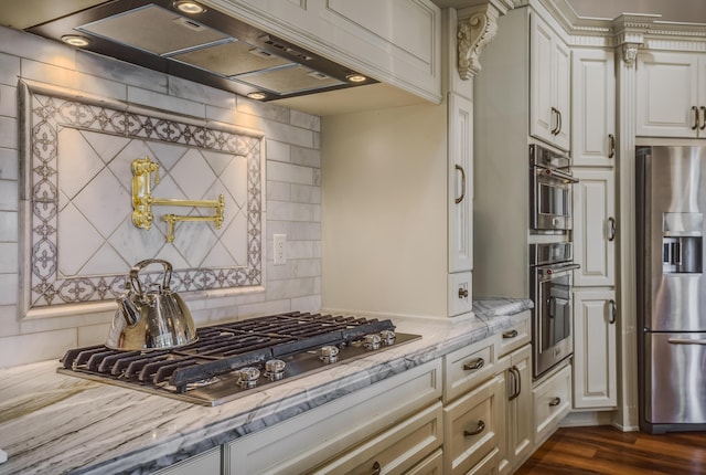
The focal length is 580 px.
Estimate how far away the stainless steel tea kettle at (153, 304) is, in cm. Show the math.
Endpoints: (151, 258), (151, 350)
True size ≈ 21.6 cm
Apparent size = 350 - 258 = 92 px
Depth = focal length × true size / apparent size = 580 × 21.6 / 92 = 136.2 cm
